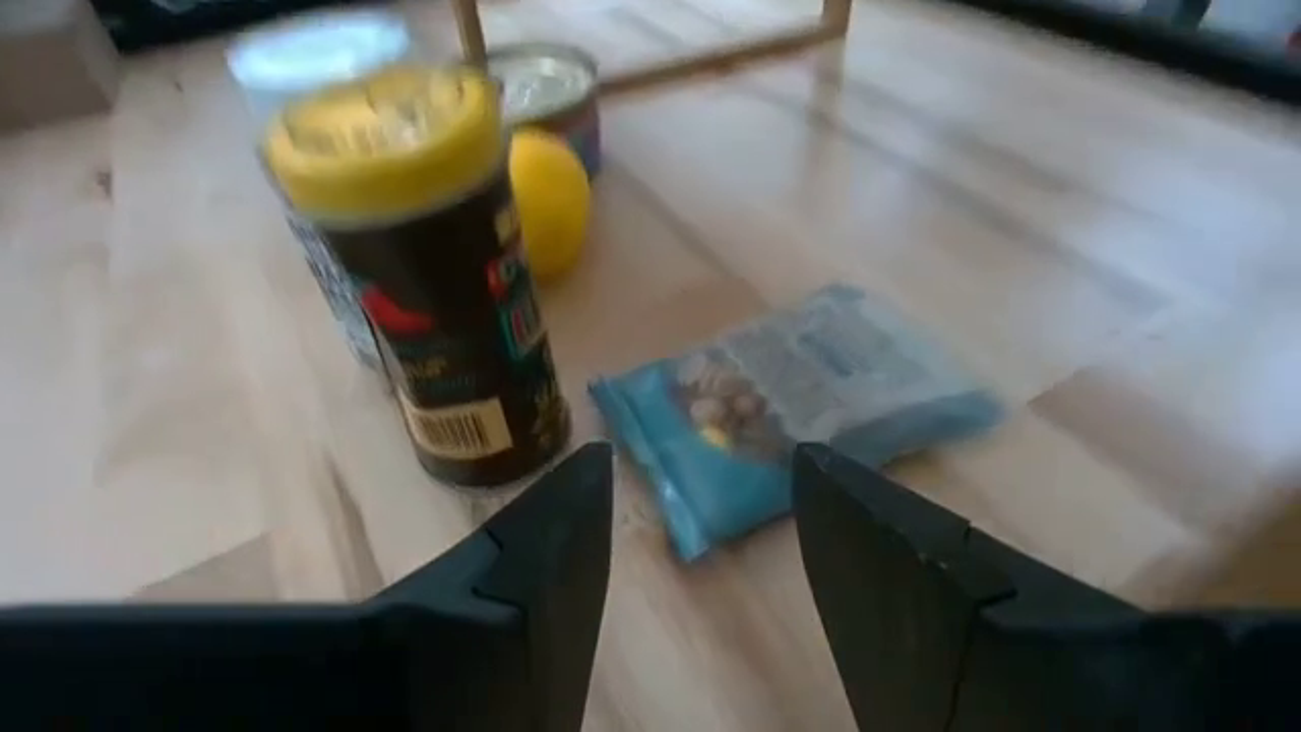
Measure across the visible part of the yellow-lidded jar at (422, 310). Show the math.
Real size ≈ 10.9 cm
Endpoints: (370, 79), (461, 483)
Size in the image = √((461 − 370)² + (483 − 79)²) = 414 px
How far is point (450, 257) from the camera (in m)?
0.141
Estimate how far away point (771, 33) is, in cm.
43.3
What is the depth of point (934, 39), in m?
0.420
